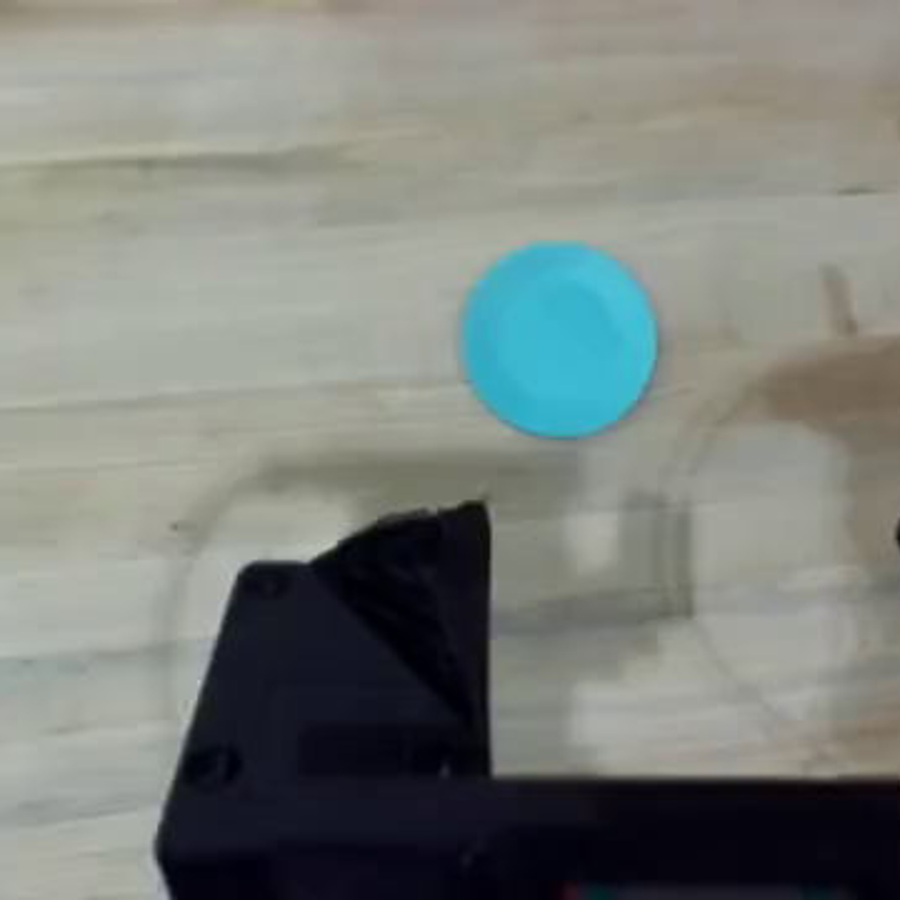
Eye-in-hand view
> What does the pale blue plate measure across? Answer in a sentence.
I'd estimate 11.6 cm.
